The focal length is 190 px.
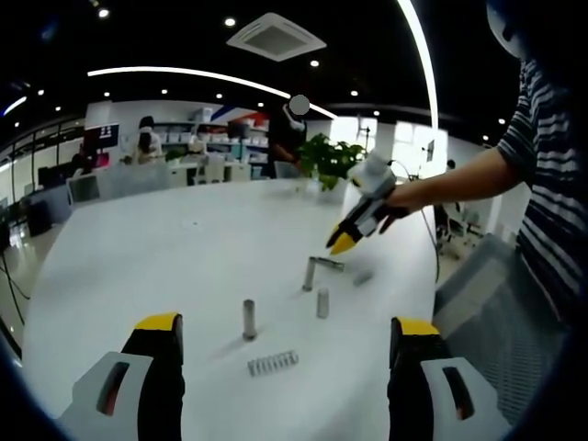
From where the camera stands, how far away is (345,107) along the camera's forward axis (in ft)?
14.55

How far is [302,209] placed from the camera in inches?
29.75

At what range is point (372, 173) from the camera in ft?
0.99

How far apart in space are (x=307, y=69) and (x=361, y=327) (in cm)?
431.6

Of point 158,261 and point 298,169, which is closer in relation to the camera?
point 158,261

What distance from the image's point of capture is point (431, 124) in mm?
3237

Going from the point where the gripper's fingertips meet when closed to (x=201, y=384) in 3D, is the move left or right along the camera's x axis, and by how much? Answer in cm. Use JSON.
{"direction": "left", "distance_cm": 9.2}

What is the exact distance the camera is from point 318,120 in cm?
503.7

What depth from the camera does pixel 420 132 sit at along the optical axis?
3.48 meters

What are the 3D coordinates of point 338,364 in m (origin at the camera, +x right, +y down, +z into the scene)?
(0.054, 0.153, 0.175)

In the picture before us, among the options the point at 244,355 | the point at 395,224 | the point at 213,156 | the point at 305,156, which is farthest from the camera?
the point at 213,156

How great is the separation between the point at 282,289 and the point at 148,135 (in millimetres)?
2421

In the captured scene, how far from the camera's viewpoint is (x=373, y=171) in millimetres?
300

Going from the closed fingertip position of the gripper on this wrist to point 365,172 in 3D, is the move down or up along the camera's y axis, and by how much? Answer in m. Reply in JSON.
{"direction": "up", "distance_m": 0.154}

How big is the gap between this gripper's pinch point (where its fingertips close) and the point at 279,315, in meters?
0.14

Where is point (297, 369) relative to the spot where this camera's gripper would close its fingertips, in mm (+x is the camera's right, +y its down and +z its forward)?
(4, 93, 52)

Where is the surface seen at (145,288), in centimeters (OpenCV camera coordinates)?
(-23.3, 9.8, 23.9)

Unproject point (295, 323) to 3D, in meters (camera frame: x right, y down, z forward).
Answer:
(0.006, 0.126, 0.233)

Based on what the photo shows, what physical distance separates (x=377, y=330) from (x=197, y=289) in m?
0.27

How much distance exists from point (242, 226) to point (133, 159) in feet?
7.24

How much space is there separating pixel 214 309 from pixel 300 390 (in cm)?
15.7

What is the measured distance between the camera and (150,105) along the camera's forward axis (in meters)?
3.08

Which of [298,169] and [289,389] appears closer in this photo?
[289,389]

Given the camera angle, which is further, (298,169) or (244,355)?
(298,169)

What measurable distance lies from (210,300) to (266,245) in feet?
0.68

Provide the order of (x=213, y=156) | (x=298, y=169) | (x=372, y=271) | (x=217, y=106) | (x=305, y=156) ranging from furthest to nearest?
(x=217, y=106), (x=213, y=156), (x=298, y=169), (x=305, y=156), (x=372, y=271)

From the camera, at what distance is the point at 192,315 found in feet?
0.71
